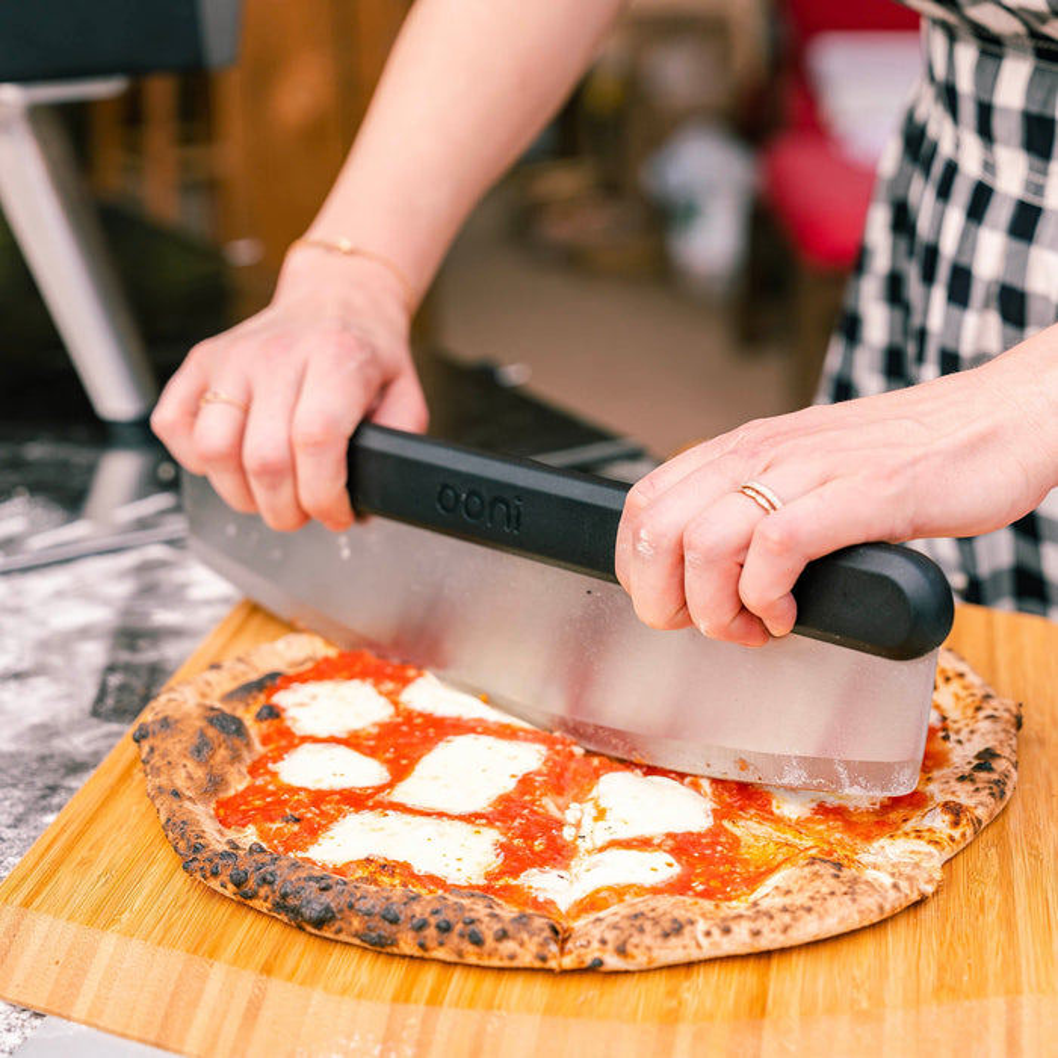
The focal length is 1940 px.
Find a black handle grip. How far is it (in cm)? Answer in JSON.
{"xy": [590, 519], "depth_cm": 69.5}
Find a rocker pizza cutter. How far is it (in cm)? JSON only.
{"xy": [584, 635], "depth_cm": 74.7}
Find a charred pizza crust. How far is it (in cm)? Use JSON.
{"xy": [502, 931], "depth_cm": 64.9}
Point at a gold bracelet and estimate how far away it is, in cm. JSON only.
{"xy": [358, 253], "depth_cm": 84.5}
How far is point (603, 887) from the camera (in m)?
0.685
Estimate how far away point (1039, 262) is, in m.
0.809
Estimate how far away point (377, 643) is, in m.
0.820
